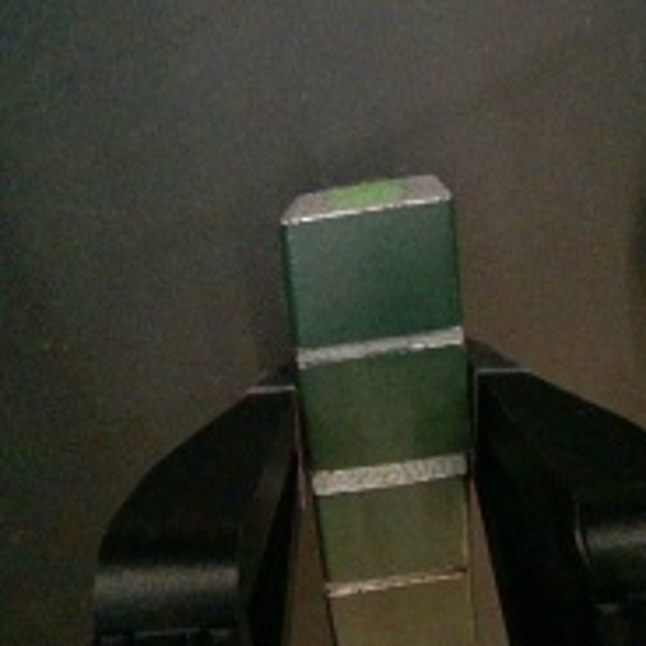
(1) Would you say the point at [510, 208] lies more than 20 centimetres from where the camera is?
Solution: nope
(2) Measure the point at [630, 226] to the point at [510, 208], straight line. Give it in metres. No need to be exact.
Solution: about 0.03 metres
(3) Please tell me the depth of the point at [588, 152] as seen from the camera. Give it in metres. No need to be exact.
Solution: about 0.15 metres
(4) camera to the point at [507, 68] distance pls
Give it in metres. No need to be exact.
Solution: about 0.14 metres
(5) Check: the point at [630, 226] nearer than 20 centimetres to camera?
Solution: yep
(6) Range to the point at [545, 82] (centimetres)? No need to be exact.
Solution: about 14 centimetres
